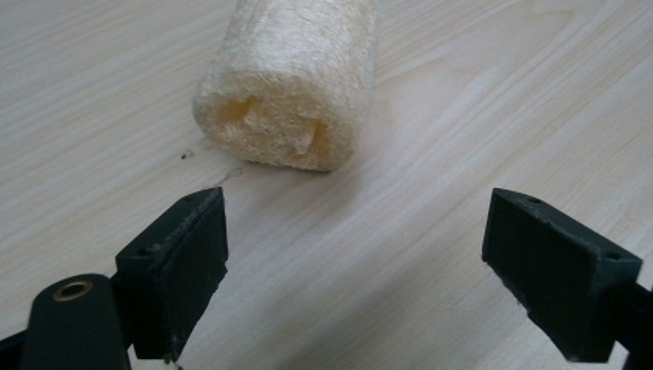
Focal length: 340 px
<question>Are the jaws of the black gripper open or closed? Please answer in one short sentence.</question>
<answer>The jaws of the gripper are open.</answer>
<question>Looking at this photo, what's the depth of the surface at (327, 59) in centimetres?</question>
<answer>11</answer>
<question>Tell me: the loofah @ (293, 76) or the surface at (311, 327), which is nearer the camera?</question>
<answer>loofah @ (293, 76)</answer>
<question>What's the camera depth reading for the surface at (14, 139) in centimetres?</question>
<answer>17</answer>
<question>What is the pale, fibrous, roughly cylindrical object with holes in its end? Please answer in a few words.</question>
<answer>A natural loofah</answer>
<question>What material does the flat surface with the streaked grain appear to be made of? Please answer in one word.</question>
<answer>Wood</answer>
